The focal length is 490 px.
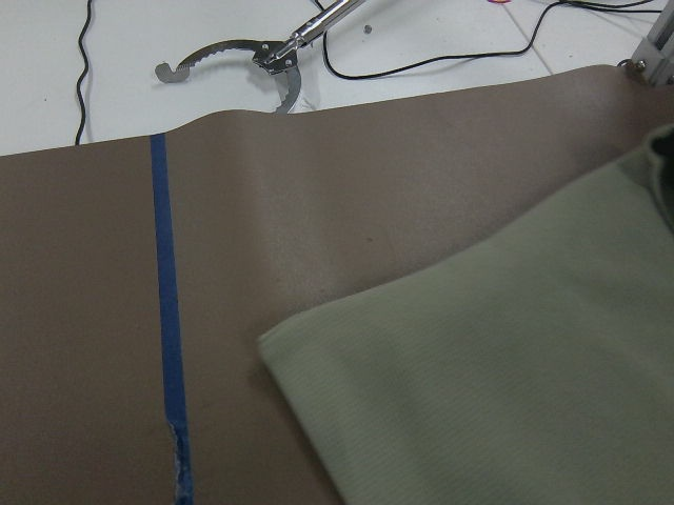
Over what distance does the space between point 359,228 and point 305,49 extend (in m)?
0.337

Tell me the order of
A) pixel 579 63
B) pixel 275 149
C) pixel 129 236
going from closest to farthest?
pixel 129 236 < pixel 275 149 < pixel 579 63

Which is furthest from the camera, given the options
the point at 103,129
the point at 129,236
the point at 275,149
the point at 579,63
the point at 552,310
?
the point at 579,63

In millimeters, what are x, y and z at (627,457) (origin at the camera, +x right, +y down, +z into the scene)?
(140, 97, 235)

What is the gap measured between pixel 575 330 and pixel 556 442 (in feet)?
0.208

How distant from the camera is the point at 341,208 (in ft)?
1.021

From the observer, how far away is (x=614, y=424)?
0.243 m

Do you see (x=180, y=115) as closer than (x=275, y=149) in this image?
No

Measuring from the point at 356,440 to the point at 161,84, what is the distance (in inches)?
17.32

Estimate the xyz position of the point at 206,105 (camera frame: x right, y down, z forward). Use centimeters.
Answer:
(-13.5, -15.5, 50.7)

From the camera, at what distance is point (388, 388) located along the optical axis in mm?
252

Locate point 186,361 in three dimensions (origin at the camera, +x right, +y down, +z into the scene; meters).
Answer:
(-0.079, 0.056, 0.258)

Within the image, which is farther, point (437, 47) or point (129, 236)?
point (437, 47)

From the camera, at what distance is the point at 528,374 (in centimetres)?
25.7

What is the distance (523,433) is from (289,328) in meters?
0.130

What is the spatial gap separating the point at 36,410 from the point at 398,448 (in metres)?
0.180

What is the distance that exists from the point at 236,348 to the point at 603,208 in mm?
245

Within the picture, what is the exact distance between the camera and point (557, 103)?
14.38 inches

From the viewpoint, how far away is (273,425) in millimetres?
241

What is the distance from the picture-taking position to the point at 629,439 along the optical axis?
0.785ft

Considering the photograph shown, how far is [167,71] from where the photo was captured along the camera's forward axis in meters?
0.513

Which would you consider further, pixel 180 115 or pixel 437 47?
pixel 437 47

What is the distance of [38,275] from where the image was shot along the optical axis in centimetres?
28.2
